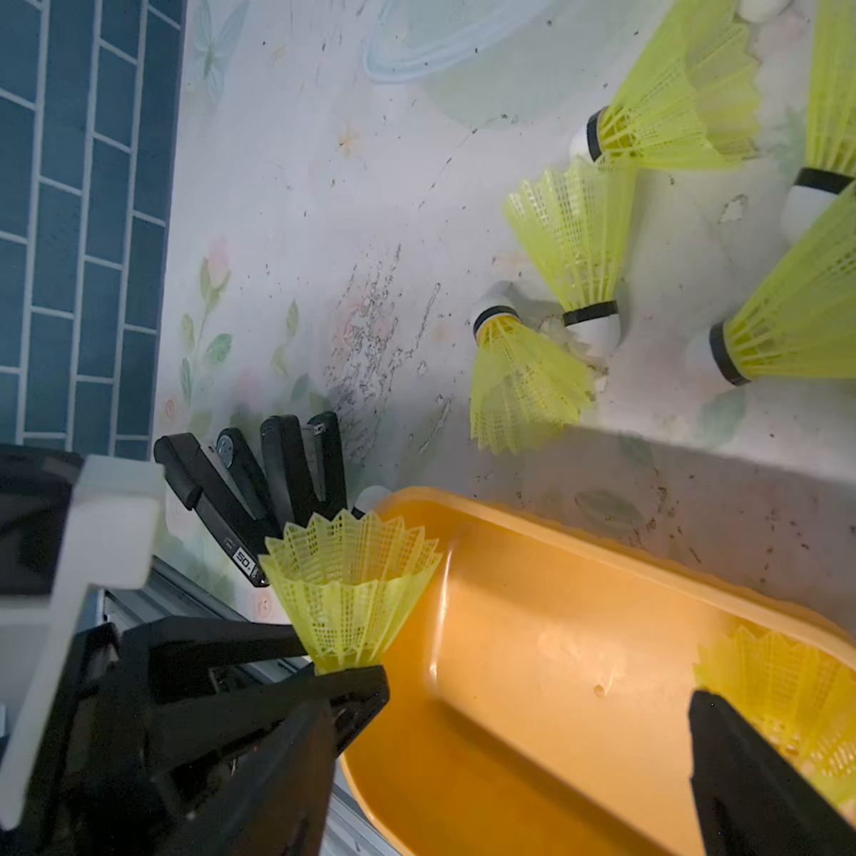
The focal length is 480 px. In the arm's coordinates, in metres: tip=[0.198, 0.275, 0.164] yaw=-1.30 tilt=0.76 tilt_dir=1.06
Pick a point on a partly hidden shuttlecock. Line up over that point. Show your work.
Partly hidden shuttlecock: pixel (821, 715)
Going straight down, the gripper lands at: (686, 571)
Offset right in the image ≈ 0.051 m
Offset up in the image ≈ -0.044 m
Image right, in the arm's axes = (cos(yaw), sin(yaw)) = (cos(-1.30), sin(-1.30)) = (0.267, -0.964)
Image up, in the arm's axes = (-sin(yaw), cos(yaw)) = (0.964, 0.267)
Move = offset right × image right + offset up × image up = 0.051 × (0.267, -0.964) + (-0.044) × (0.964, 0.267) = (-0.029, -0.061) m
New position = tip + move = (0.198, 0.275) + (-0.029, -0.061) = (0.169, 0.214) m
Length of the move = √((-0.029)² + (-0.061)²) = 0.068 m
Lined up already (within 0.02 m)? 0.068 ≥ 0.02, so no
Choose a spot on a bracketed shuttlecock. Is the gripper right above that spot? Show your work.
Bracketed shuttlecock: pixel (678, 120)
Going straight down, the gripper lands at: (686, 571)
Offset right in the image ≈ 0.010 m
Offset up in the image ≈ 0.173 m
Image right, in the arm's axes = (cos(yaw), sin(yaw)) = (cos(-1.30), sin(-1.30)) = (0.267, -0.964)
Image up, in the arm's axes = (-sin(yaw), cos(yaw)) = (0.964, 0.267)
Move = offset right × image right + offset up × image up = 0.010 × (0.267, -0.964) + 0.173 × (0.964, 0.267) = (0.169, 0.037) m
New position = tip + move = (0.198, 0.275) + (0.169, 0.037) = (0.367, 0.312) m
Length of the move = √(0.169² + 0.037²) = 0.173 m
Lined up (within 0.02 m)? 0.173 ≥ 0.02, so no
